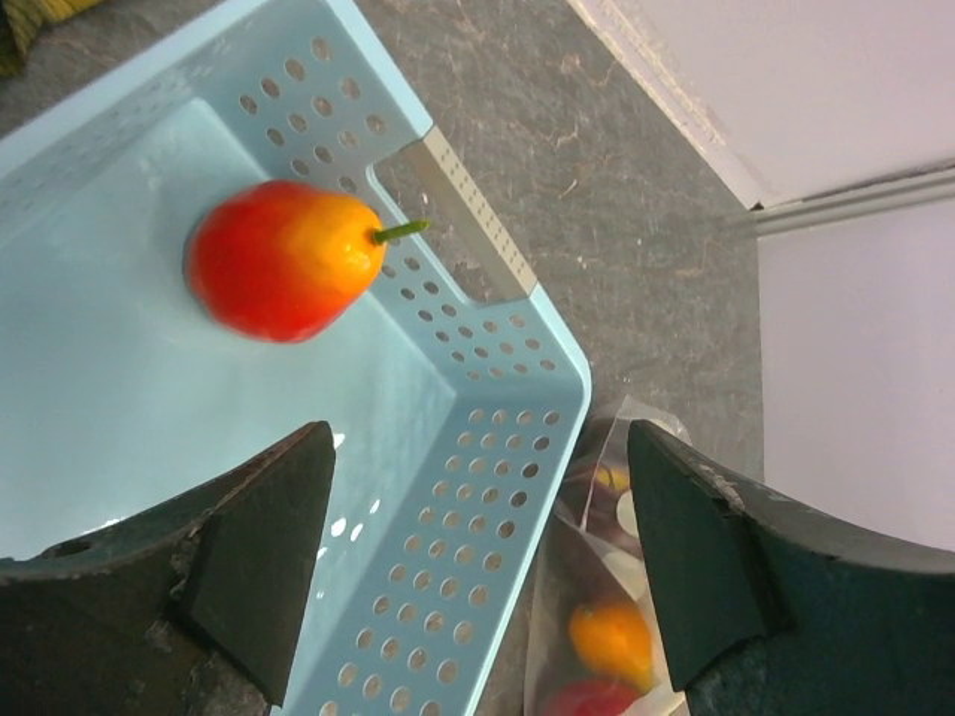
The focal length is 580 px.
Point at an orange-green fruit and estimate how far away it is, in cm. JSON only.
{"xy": [612, 640], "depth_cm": 36.6}
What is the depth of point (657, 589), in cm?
12.2
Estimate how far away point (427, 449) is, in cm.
30.7
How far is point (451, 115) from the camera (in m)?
0.346
